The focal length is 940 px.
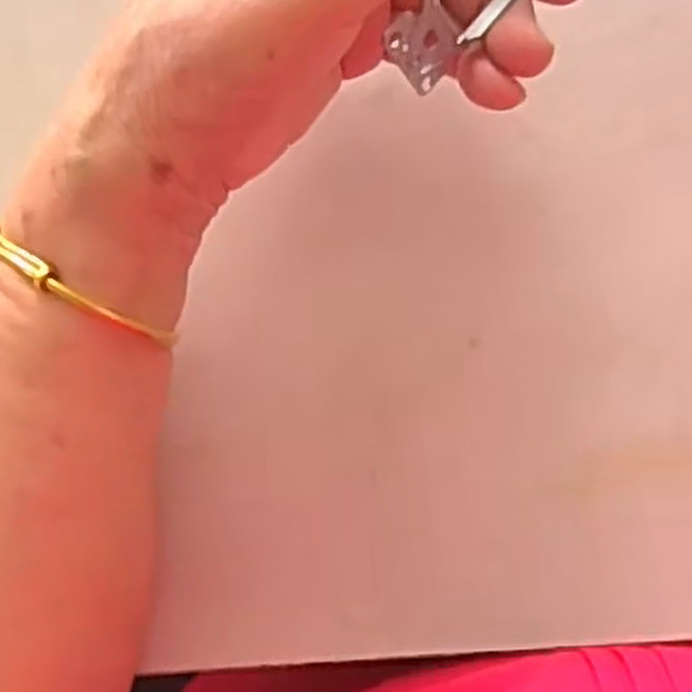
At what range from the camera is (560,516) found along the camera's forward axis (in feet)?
1.064

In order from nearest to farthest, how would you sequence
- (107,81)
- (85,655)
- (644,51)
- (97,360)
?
1. (107,81)
2. (97,360)
3. (85,655)
4. (644,51)

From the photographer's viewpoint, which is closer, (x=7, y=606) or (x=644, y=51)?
(x=7, y=606)

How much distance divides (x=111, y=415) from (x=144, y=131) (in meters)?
0.083

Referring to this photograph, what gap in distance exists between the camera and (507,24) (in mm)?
264

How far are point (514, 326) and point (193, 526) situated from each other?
12.6cm

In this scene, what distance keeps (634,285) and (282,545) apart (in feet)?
0.478

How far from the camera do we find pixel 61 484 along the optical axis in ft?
0.841

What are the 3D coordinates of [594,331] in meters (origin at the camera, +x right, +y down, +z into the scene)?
(0.082, -0.006, 0.324)

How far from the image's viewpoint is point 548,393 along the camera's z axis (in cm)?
32.4

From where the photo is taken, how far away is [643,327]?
0.324 m

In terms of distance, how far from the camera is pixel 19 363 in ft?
0.798

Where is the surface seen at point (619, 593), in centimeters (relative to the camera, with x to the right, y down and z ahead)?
(8.6, 7.7, 32.2)

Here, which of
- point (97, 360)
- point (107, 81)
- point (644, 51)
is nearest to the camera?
point (107, 81)

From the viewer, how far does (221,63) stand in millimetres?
218

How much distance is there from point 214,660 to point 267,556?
38mm

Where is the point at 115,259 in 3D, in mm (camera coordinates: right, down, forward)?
(-61, -23, 244)

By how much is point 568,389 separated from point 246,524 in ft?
0.380

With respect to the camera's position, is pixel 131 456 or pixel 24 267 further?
pixel 131 456

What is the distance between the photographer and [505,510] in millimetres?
324

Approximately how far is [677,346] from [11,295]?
0.701ft

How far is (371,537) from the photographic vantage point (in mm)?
318

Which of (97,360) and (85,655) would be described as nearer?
(97,360)
